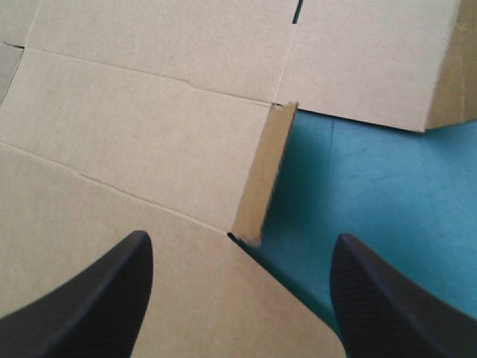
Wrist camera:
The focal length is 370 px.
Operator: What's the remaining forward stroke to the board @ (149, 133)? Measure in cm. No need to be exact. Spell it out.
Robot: twenty centimetres
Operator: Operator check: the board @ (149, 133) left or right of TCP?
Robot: left
